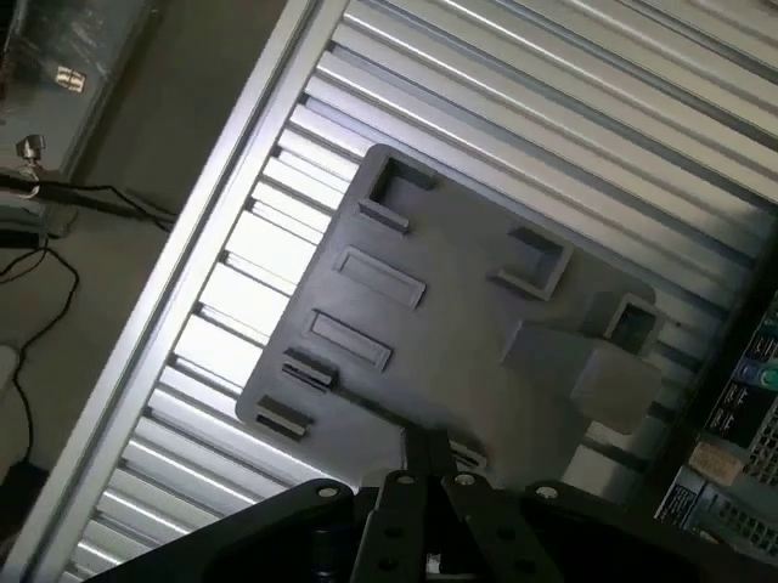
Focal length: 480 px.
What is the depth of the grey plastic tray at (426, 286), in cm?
32.2
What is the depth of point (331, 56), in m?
0.323
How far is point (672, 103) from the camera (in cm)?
32.4
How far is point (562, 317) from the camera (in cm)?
31.6
